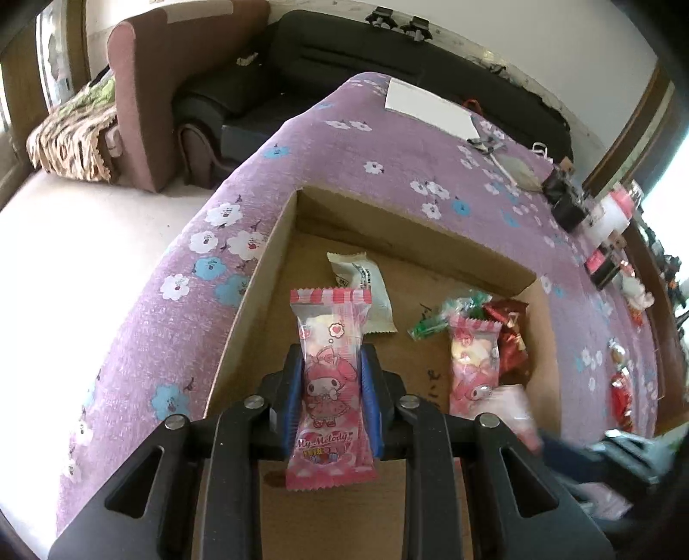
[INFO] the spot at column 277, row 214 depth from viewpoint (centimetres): 18
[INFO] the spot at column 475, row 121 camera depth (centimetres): 43
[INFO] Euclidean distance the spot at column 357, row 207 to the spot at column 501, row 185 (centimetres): 29
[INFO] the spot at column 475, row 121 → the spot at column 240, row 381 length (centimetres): 61
